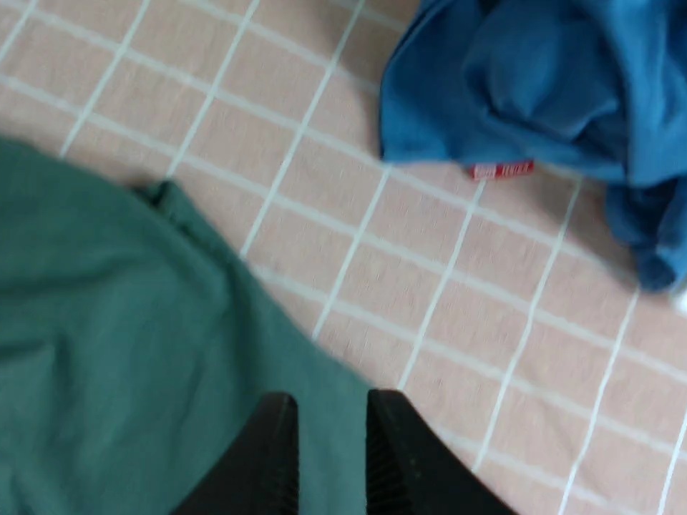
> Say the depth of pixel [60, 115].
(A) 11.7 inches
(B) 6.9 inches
(A)
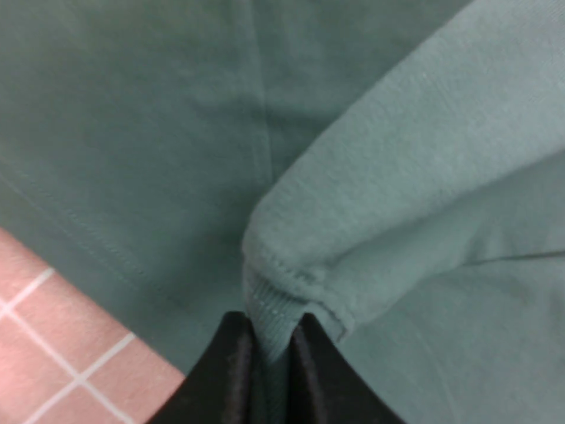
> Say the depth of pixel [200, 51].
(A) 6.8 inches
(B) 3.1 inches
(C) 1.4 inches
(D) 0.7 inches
(A)
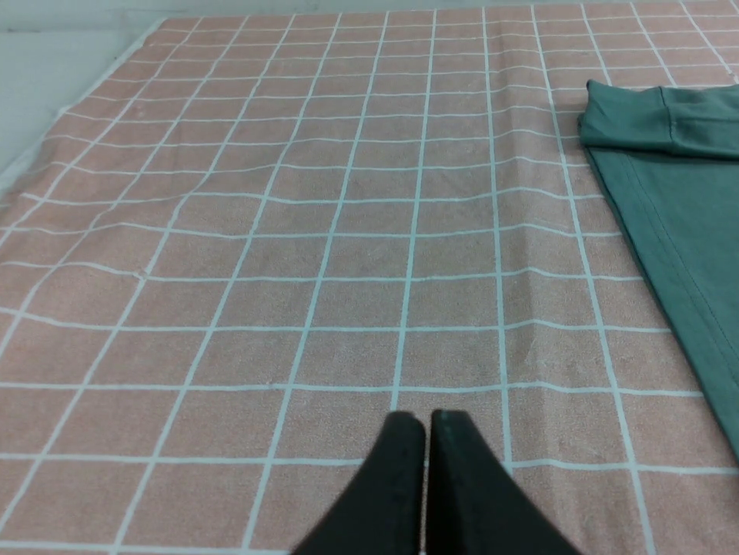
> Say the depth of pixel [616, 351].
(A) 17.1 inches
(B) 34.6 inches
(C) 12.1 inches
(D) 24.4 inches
(C)
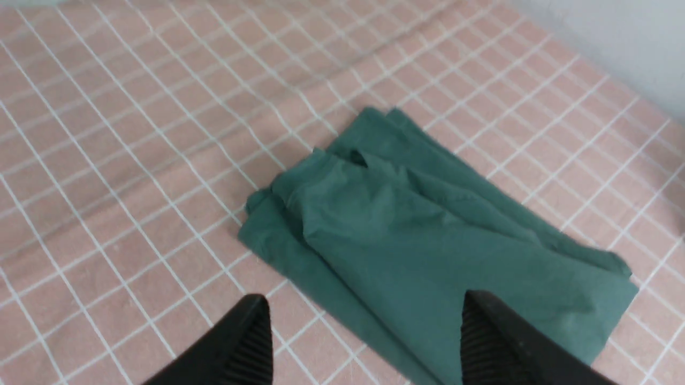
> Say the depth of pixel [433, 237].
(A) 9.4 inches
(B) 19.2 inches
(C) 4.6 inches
(B)
